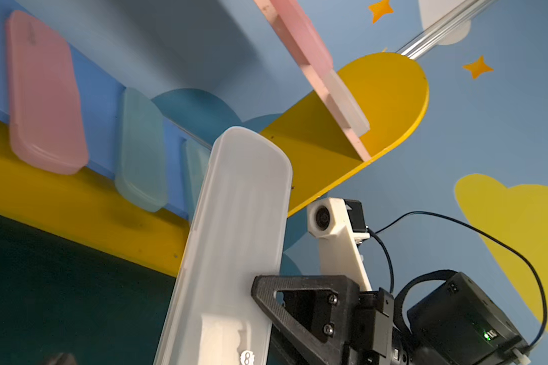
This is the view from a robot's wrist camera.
How far does the pink case near (x=49, y=144) sit to either side of the jaws? Report lengths in centimetres. Number only. Use signs: + is right. Answer: -19.5
Forward distance along the gripper's pointing direction, fingertips to the pink case near (x=49, y=144)? Report lengths in centimetres. Number only. Answer: 24.7
